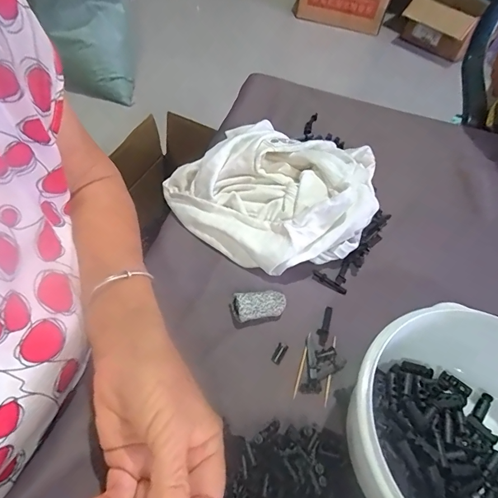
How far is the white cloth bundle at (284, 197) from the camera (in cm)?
40.1
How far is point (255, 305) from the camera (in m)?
0.33
